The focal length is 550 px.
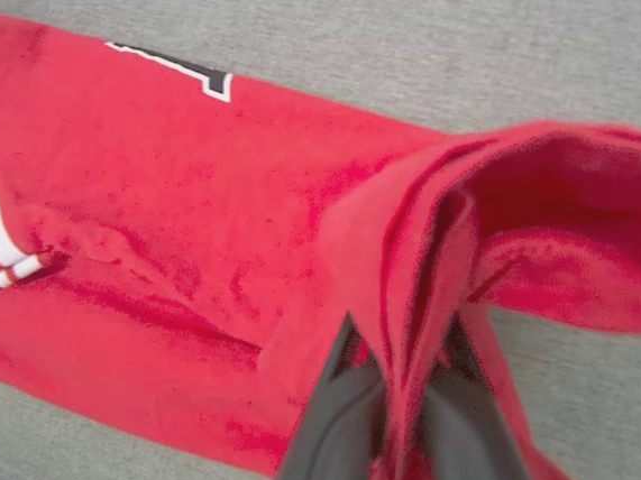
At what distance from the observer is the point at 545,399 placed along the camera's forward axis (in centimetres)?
17.1

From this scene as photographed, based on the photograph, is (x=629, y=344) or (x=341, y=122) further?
(x=341, y=122)

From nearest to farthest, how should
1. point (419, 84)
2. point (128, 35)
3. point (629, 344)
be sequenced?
point (629, 344) → point (419, 84) → point (128, 35)

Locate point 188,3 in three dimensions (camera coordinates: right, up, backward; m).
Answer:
(-0.055, 0.100, -0.246)

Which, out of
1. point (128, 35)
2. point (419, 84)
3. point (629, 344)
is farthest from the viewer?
point (128, 35)

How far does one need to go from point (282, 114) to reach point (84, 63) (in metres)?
0.09

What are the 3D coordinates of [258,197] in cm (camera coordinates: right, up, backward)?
(-2.2, 1.6, -20.8)

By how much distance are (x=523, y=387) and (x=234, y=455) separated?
105 mm

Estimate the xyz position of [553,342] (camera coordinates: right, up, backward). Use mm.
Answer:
(76, -34, -172)

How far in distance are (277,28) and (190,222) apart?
8.6 cm

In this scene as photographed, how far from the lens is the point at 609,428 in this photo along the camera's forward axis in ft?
0.54

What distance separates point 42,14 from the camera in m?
0.27

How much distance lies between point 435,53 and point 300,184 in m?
0.07

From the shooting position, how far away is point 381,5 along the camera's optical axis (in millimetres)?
218

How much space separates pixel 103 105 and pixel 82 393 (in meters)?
0.12

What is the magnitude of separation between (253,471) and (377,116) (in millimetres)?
138

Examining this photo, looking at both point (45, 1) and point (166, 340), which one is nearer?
point (166, 340)

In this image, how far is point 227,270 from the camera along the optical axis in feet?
0.67

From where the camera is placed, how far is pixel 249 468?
0.659 ft

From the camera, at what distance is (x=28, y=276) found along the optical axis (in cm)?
23.2

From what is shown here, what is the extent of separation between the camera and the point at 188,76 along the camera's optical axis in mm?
231

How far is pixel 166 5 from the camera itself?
250 mm
